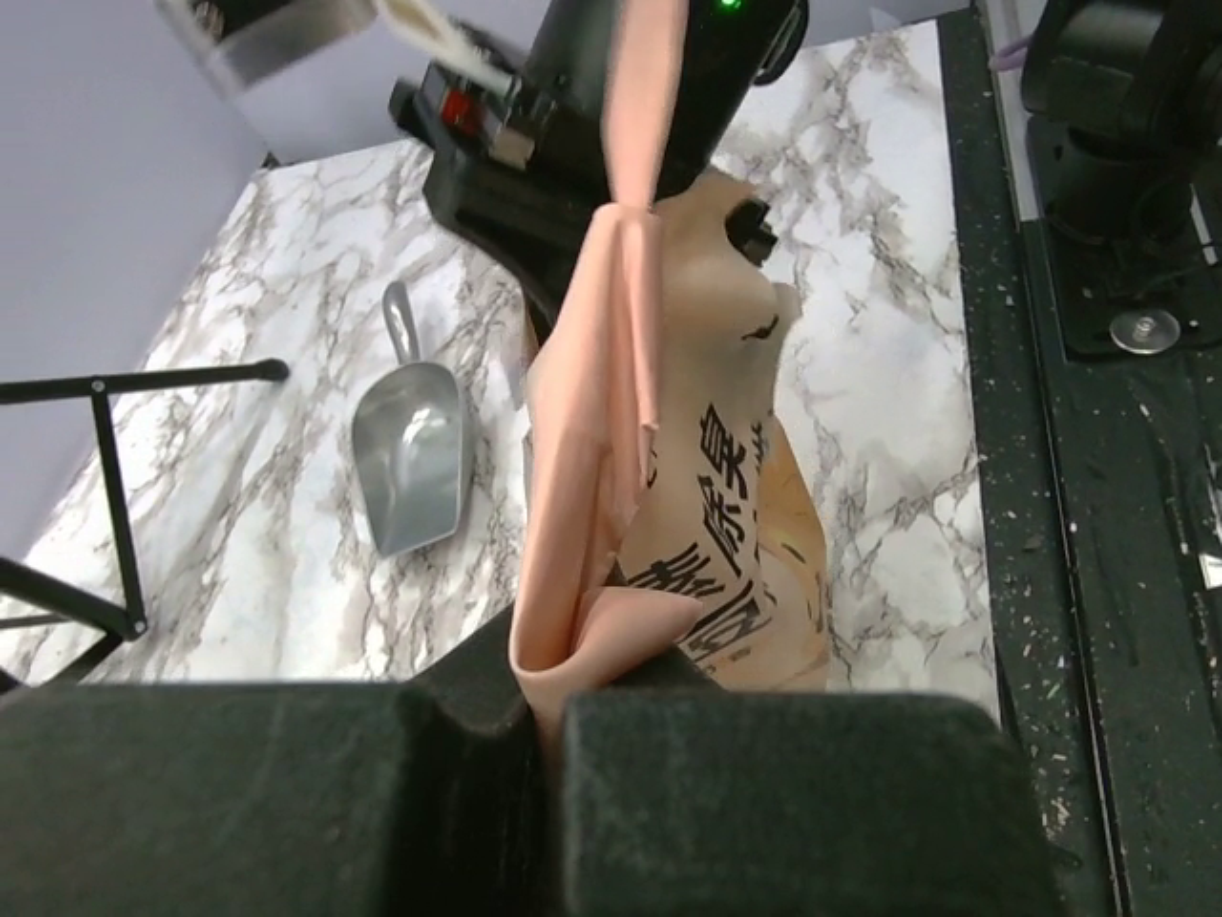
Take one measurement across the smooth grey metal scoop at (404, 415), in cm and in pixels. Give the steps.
Real span ≈ 7.2 cm
Opposite edges: (354, 424), (464, 406)
Span in pixels = √((464 - 354)² + (424 - 406)²) = 111 px
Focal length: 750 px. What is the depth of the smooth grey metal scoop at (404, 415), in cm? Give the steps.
Depth = focal length · real span / span in pixels = 750 · 7.2 / 111 = 48.6 cm
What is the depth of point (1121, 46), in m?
0.319
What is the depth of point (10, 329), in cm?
60.7
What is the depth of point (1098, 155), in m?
0.377
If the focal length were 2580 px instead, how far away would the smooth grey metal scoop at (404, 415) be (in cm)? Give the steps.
Depth = focal length · real span / span in pixels = 2580 · 7.2 / 111 = 167.4 cm
